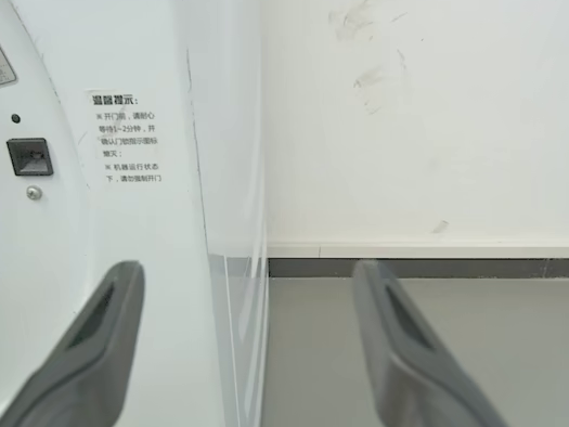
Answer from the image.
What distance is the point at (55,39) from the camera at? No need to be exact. Roughly 10 inches
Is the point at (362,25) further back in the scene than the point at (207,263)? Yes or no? Yes
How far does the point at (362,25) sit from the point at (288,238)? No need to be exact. Roughly 15 inches
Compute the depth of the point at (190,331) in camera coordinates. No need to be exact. Roughly 13 inches
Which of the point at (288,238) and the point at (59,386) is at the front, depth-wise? The point at (59,386)
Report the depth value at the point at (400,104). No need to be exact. Roughly 34 inches
